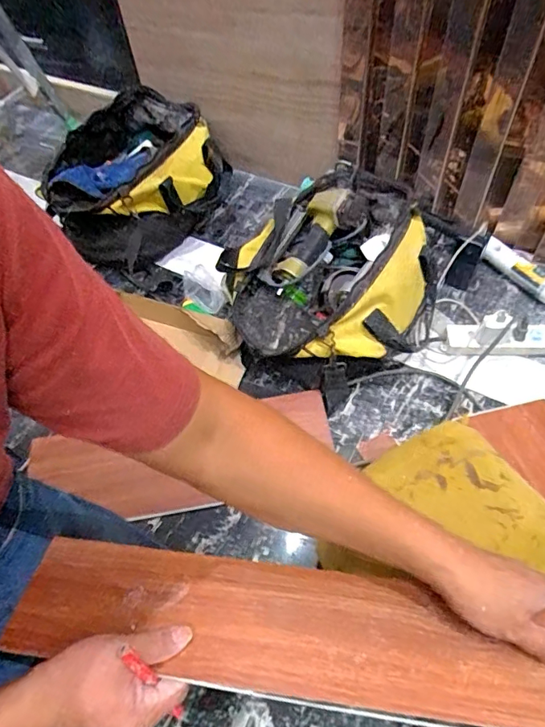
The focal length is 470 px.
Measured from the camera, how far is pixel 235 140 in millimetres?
1323

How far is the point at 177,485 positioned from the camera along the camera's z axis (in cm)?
86.0

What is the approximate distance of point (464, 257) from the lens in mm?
1043

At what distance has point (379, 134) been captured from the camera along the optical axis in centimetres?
118.5

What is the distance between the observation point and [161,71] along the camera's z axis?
1.295 metres

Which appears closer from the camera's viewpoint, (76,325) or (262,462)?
(76,325)

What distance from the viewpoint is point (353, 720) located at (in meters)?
0.630

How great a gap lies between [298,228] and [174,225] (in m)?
0.325

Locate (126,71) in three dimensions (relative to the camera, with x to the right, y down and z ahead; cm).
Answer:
(-41.8, -83.6, 135.0)

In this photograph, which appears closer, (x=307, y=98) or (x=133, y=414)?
(x=133, y=414)

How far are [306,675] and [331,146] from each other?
3.714 ft

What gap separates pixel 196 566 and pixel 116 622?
3.42 inches

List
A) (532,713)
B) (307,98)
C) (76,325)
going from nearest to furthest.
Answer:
(76,325)
(532,713)
(307,98)

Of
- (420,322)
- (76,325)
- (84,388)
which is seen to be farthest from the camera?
(420,322)

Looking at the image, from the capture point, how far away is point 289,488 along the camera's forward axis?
401mm

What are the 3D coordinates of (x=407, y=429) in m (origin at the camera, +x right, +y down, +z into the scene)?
(0.252, 0.122, 0.878)

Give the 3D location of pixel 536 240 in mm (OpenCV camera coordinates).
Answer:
(655, -304, 1170)

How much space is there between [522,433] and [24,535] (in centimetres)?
79.0

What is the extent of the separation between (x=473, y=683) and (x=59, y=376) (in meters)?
0.414

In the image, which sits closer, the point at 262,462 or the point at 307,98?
the point at 262,462

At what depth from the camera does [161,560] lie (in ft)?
1.588

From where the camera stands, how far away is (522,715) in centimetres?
38.3

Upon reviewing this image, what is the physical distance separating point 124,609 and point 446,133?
1117 mm
